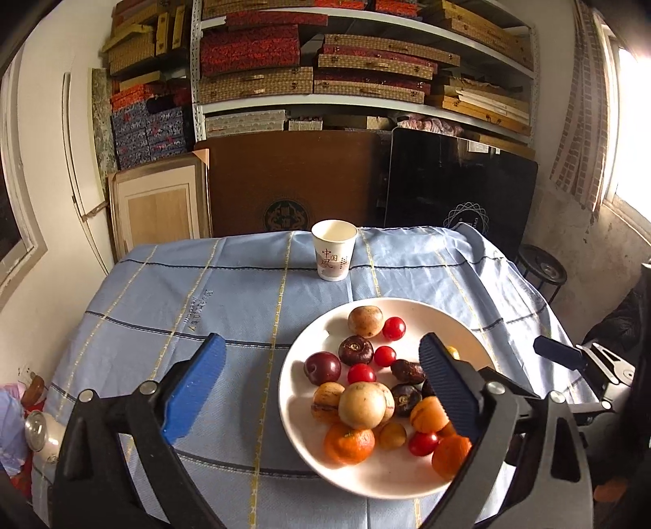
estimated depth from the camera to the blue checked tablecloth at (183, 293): 0.383 m
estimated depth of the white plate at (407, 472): 0.173 m
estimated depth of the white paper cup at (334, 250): 0.379 m
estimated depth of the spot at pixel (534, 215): 1.122 m
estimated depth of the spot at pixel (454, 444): 0.154 m
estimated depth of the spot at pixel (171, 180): 1.015 m
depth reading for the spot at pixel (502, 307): 0.358 m
